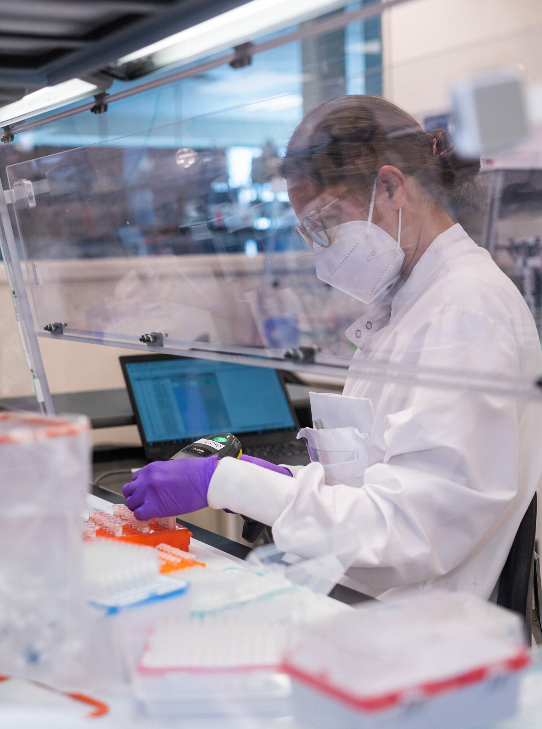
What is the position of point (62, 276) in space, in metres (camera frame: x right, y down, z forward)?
(-0.53, -0.22, 1.71)

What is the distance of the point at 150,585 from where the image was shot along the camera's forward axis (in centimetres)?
82

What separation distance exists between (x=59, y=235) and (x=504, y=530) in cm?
123

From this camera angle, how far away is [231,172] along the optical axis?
5.26 feet

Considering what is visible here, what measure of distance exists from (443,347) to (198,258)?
2.46ft

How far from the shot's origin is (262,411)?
7.43 feet

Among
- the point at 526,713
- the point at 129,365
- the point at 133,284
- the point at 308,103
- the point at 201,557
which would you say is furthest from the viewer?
the point at 129,365

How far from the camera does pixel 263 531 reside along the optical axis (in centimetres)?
138

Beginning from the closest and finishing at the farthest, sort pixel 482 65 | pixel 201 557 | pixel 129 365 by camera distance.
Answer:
pixel 482 65
pixel 201 557
pixel 129 365

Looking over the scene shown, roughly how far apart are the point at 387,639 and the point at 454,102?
810 mm

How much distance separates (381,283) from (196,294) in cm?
47

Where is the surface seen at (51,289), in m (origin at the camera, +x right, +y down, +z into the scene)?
(-0.55, -0.19, 1.68)

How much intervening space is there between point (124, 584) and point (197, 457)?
481 millimetres

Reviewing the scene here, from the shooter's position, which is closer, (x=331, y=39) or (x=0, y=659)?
(x=0, y=659)

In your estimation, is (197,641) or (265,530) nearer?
(197,641)

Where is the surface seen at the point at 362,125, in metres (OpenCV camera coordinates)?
(0.17, -0.45, 1.27)

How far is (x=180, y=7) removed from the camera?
1021 millimetres

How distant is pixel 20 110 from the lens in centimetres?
154

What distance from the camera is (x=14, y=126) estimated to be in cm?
160

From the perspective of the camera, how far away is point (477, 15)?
1.36 m

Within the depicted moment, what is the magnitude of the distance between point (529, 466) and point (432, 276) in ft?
1.34

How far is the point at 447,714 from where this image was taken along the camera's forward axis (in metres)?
0.58

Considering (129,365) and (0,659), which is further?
(129,365)
